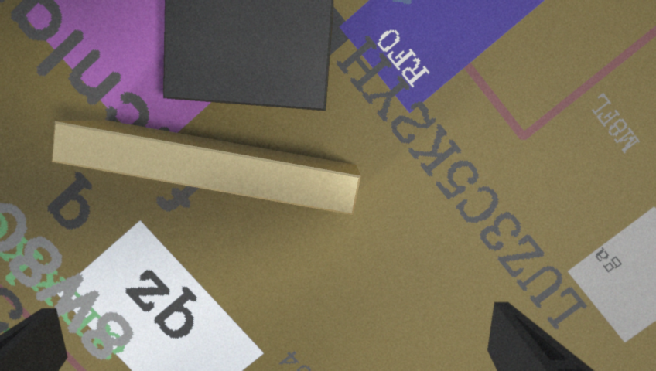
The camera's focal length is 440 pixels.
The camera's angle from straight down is 9 deg.
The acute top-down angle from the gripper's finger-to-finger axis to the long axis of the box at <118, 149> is 10 deg.
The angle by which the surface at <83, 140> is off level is 0 deg.
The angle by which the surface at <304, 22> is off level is 0 deg.
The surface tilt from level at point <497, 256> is 0 deg.
